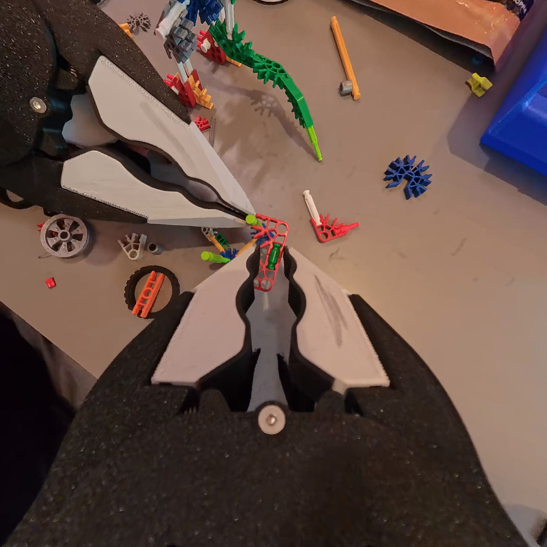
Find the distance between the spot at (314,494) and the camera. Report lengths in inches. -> 1.6
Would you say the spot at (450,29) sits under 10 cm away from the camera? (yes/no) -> No.
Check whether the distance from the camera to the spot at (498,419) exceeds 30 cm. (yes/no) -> No.
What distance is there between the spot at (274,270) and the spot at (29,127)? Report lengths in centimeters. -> 13.5
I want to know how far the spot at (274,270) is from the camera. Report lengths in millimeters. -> 154
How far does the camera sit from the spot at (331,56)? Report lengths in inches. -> 8.7
